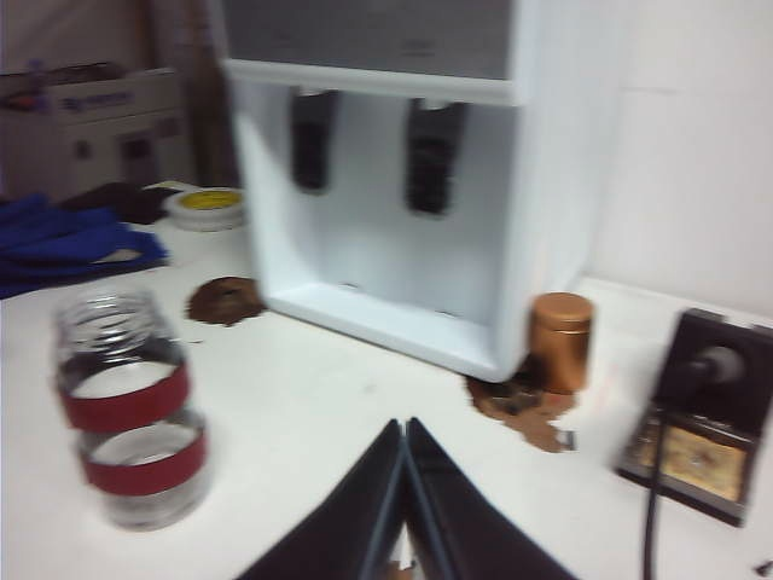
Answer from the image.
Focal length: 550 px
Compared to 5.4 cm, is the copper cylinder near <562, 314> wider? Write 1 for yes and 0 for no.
0
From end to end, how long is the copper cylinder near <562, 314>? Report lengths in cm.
8 cm
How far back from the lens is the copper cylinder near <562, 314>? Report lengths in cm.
40 cm
